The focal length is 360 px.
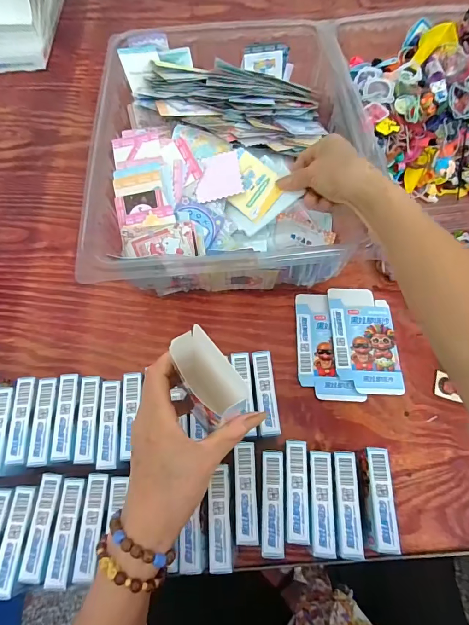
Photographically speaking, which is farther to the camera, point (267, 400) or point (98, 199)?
point (98, 199)

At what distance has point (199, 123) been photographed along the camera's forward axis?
483mm

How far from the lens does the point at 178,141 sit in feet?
1.568

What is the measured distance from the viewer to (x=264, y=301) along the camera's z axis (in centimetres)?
51.9

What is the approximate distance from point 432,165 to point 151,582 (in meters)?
0.629

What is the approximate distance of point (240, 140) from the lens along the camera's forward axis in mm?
475

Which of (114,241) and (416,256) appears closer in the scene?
(416,256)

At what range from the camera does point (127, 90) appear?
0.555 metres

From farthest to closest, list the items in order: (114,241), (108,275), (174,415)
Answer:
(114,241) → (108,275) → (174,415)

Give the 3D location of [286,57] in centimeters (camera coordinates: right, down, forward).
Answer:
(8.6, -42.2, 60.0)

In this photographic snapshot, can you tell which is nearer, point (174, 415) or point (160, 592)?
point (174, 415)

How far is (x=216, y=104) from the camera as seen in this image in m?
0.510

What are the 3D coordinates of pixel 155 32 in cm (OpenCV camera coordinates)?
(-12.2, -43.3, 56.1)

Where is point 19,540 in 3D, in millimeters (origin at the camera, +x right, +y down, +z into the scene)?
(-207, 219, 348)

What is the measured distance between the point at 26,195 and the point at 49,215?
0.194 feet

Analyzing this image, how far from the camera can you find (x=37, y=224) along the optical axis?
0.581 m

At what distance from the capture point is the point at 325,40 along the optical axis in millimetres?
545

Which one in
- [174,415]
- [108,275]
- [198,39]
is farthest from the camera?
[198,39]

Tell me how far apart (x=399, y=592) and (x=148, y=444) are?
18.18 inches

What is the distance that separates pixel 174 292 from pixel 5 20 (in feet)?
2.381

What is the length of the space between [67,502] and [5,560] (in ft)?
0.230

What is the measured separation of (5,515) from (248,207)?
0.421m

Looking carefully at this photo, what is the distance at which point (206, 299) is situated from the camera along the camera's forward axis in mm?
514
